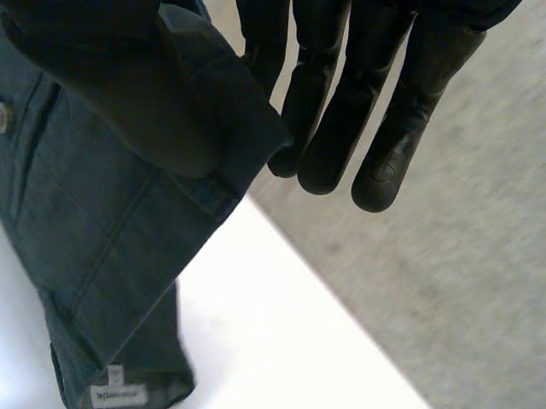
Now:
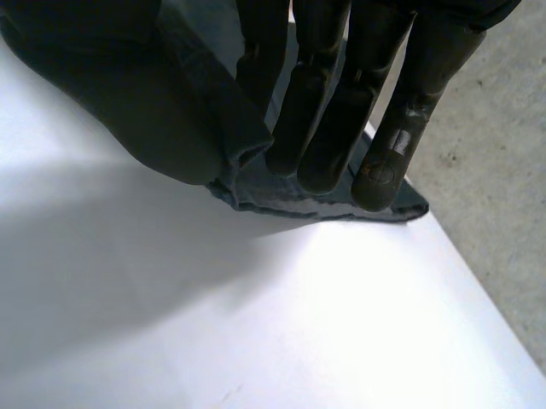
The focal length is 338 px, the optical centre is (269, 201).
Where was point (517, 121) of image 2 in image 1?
[369, 217]
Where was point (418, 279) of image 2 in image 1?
[299, 358]
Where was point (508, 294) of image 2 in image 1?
[394, 346]
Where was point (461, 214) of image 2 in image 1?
[350, 288]
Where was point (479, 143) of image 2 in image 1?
[350, 234]
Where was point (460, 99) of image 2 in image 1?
[331, 204]
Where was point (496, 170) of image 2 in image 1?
[364, 253]
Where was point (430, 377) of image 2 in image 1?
out of view
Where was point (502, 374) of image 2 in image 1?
out of view
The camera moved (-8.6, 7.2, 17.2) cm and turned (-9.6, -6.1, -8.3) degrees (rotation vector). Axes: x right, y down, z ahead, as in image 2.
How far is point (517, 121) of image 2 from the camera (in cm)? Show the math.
In image 1: (369, 217)
Lens distortion: small
Without the rotation = (369, 217) rotated by (9.6, 6.1, 8.3) degrees = (410, 177)
Shift in x = 410 − 517 = -107 px
Pixels from centre = 410 − 269 = 141 px
Depth = (focal length × move right − pixels from centre × move ahead) ÷ shift = (338 × (-8.6) − 141 × 17.2) ÷ (-107) = (-2906.8 − 2425.2) ÷ (-107) = -5332 ÷ (-107) = 49.8 cm
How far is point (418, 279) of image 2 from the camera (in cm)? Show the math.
In image 1: (299, 358)
Lens distortion: small
Without the rotation = (299, 358) rotated by (9.6, 6.1, 8.3) degrees = (315, 300)
Shift in x = 315 − 418 = -103 px
Pixels from centre = 315 − 269 = 46 px
Depth = (focal length × move right − pixels from centre × move ahead) ÷ shift = (338 × (-8.6) − 46 × 17.2) ÷ (-103) = (-2906.8 − 791.2) ÷ (-103) = -3698 ÷ (-103) = 35.9 cm
